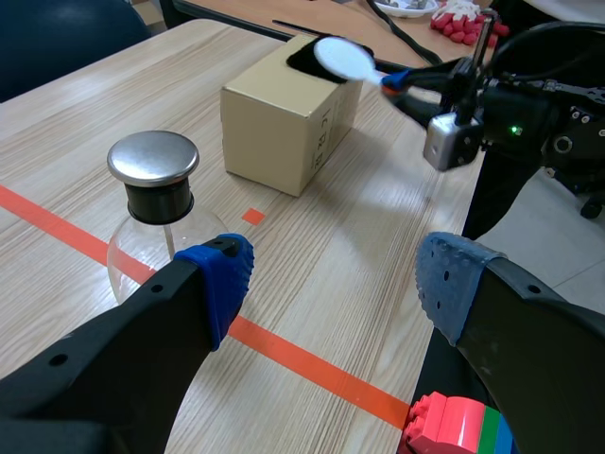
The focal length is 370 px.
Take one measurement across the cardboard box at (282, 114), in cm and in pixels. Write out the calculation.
Physical size ≈ 14.1 cm
Edges: (235, 78), (331, 151)
Apparent size = √((331 - 235)² + (151 - 78)²) = 121 px
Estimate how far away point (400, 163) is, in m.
0.48
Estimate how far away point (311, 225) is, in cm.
39.5
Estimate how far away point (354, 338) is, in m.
0.32
